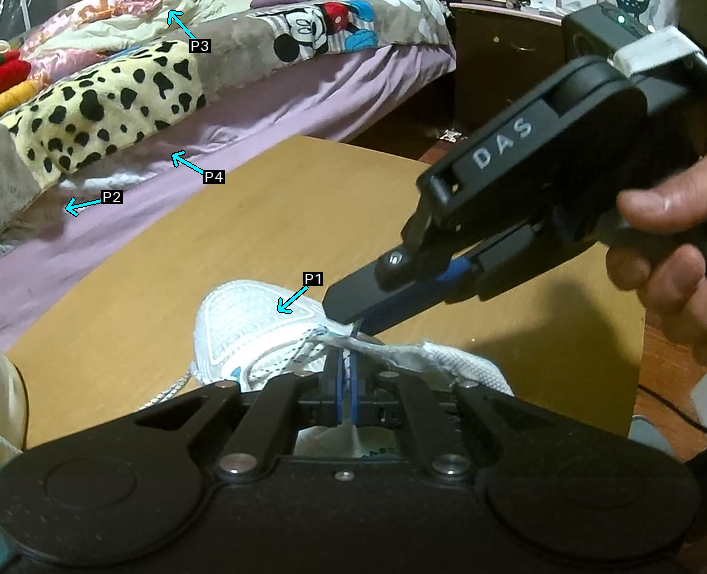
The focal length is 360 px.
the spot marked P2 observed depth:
0.340 m
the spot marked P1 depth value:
0.188 m
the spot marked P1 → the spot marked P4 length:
0.406 m
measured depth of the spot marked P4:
0.458 m
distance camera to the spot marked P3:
0.902 m
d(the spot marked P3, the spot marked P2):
1.108 m
